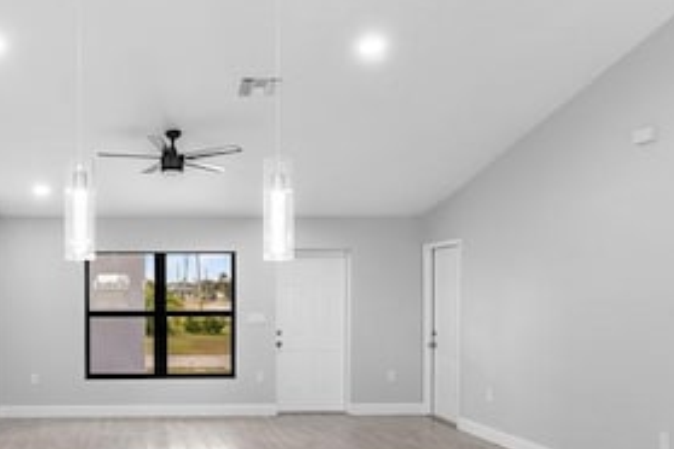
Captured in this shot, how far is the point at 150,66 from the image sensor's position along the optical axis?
5.72 metres

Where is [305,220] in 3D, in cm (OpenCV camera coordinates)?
(-39, -3, 952)

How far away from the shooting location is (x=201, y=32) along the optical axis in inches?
213

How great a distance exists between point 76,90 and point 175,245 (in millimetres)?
3523

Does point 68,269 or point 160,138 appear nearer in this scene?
point 160,138

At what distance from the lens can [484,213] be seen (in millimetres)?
8257

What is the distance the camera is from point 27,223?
28.9 feet

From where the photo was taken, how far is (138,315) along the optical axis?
9.13 meters

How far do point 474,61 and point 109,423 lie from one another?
5.19 meters

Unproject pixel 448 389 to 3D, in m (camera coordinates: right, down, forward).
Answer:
(1.18, 1.84, 9.25)

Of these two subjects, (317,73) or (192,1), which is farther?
(317,73)

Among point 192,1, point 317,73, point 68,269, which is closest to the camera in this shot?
point 192,1

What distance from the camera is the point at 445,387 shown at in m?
9.30

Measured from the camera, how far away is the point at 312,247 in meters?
9.61

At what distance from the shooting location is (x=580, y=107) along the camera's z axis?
666cm

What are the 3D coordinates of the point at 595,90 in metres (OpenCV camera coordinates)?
(1.78, -0.93, 6.49)

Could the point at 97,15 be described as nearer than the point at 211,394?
Yes

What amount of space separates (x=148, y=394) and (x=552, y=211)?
4741 mm

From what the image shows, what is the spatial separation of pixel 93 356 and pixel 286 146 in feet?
11.5

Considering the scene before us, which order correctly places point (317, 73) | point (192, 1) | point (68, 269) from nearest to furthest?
point (192, 1) → point (317, 73) → point (68, 269)

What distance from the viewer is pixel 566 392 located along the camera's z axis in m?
6.69

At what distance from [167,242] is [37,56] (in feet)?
13.1

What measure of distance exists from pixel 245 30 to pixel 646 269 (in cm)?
306
